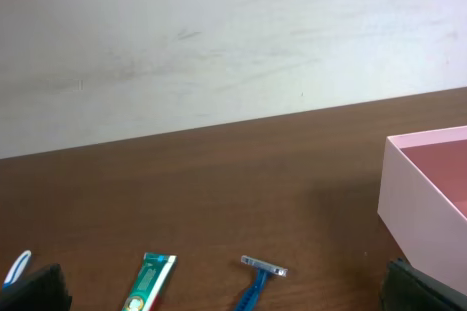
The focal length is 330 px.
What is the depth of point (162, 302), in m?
0.30
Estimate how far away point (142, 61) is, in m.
0.57
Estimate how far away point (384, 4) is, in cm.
53.1
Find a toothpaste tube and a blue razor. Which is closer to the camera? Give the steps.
Toothpaste tube: pixel (158, 263), depth ≈ 32.6 cm
Blue razor: pixel (267, 269), depth ≈ 29.5 cm
Comparison: 29.5 < 32.6
Closer to the camera: blue razor
